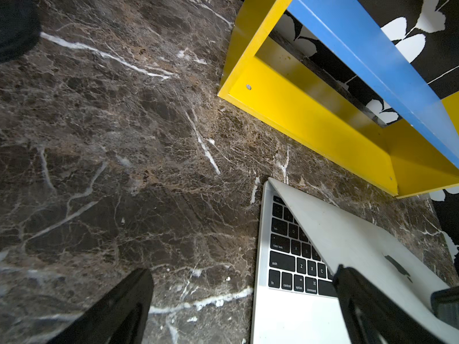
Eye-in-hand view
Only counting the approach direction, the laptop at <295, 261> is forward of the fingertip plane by 10 cm.
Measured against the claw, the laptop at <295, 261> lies right.
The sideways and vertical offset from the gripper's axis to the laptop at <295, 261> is 6 cm to the right and 12 cm down.
